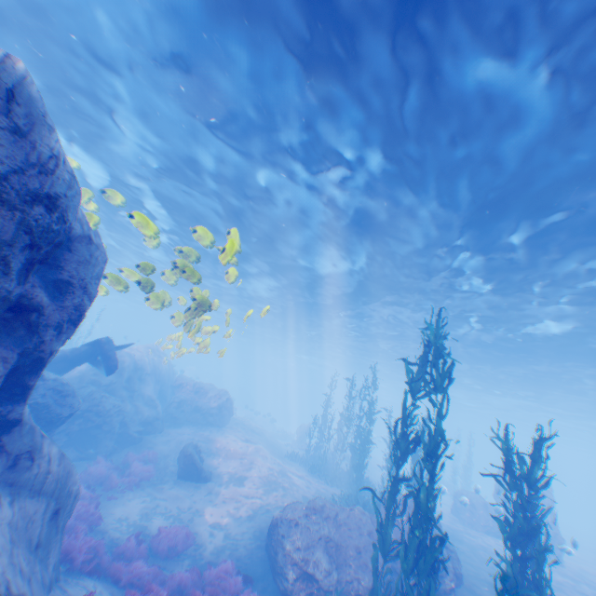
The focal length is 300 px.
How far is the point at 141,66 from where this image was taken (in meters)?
10.2

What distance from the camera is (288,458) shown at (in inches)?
902

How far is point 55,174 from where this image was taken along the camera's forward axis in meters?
4.75

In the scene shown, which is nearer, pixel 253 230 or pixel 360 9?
pixel 360 9

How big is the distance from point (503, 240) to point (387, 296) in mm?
8932

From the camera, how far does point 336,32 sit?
7.72 metres

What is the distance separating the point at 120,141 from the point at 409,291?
17.9 metres

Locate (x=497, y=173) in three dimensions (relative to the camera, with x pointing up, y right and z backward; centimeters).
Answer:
(419, 673, -1004)

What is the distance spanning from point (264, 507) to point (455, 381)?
32.3 m

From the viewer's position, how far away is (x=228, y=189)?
595 inches

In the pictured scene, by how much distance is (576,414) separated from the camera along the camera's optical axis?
1395 inches

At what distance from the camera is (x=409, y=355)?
33.0 m

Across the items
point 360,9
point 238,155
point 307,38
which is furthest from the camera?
point 238,155

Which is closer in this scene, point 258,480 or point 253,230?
point 258,480

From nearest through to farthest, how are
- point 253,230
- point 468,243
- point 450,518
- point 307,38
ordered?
point 307,38
point 468,243
point 253,230
point 450,518

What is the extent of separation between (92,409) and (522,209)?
21.5m

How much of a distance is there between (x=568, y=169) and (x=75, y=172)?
2370 centimetres

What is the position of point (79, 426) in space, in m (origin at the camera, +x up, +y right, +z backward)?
(-6.44, -10.98, -14.98)

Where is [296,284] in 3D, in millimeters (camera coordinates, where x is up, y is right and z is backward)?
(1082, -112, -23875)

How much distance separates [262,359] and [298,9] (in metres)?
71.7

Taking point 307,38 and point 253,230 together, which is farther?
point 253,230

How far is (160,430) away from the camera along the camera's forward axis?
1938 centimetres

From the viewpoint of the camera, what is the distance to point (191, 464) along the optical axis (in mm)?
15070
